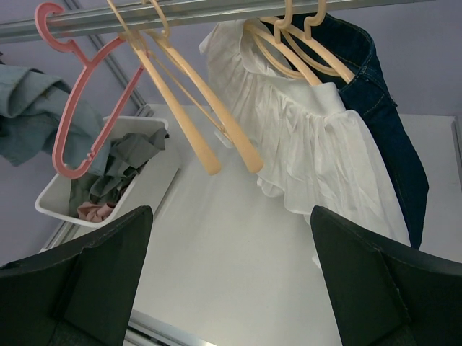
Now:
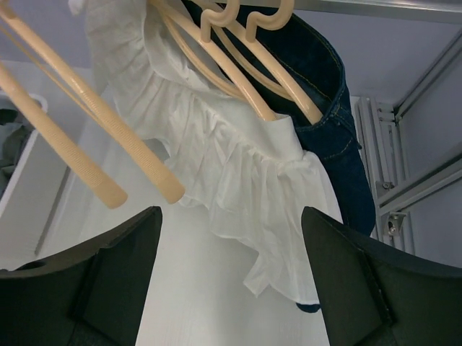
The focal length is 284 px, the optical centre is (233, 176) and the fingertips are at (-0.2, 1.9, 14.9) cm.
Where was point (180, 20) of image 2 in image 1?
[262, 34]
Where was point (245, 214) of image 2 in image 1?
[310, 183]
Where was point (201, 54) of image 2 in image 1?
[276, 54]
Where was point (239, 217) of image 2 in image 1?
[306, 186]
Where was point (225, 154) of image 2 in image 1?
[292, 125]
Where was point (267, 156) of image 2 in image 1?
[318, 115]
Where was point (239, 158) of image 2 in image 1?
[301, 125]
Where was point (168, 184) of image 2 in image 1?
[250, 153]
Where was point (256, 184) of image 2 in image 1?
[312, 141]
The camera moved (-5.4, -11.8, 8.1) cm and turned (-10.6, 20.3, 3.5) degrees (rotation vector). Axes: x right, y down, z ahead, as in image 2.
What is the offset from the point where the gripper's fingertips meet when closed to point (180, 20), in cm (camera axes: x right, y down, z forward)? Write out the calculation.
In image 1: (262, 34)
Lens distortion: small
With the camera's turn undone = (262, 34) rotated by (10.6, -20.3, -3.5) degrees = (144, -45)
Disparity in y = -45 − 20 = -65 px
Pixels from centre = -45 − 176 = -221 px
Depth = (focal length × move down − pixels from centre × move ahead) / disparity = (284 × (-11.8) − (-221) × 8.1) / (-65) = (-3351.2 − (-1790.1)) / (-65) = -1561.1 / (-65) = 24.0 cm
Right of the camera ≈ -4.6 cm
Down from the camera ≈ -13.3 cm
Offset = (right, down, depth) − fingertips = (-4.6, -13.3, 24.0) − (-0.2, 1.9, 14.9) = (-4.4, -15.2, 9.1) cm
Between the fingers? no
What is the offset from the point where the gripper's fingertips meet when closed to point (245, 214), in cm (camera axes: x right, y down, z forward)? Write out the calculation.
In image 1: (310, 183)
Lens distortion: small
With the camera's turn undone = (310, 183) rotated by (10.6, -20.3, -3.5) degrees = (206, 129)
Disparity in y = 129 − 214 = -85 px
Pixels from centre = 129 − 176 = -47 px
Depth = (focal length × move down − pixels from centre × move ahead) / disparity = (284 × (-11.8) − (-47) × 8.1) / (-85) = (-3351.2 − (-380.7)) / (-85) = -2970.5 / (-85) = 34.9 cm
Right of the camera = (x − centre x) × depth / focal length = (245 − 233) × 34.9 / 284 = 1.5 cm
Down from the camera = (y − centre y) × depth / focal length = (214 − 176) × 34.9 / 284 = 4.7 cm
Offset = (right, down, depth) − fingertips = (1.5, 4.7, 34.9) − (-0.2, 1.9, 14.9) = (1.7, 2.8, 20.0) cm
Between the fingers? no
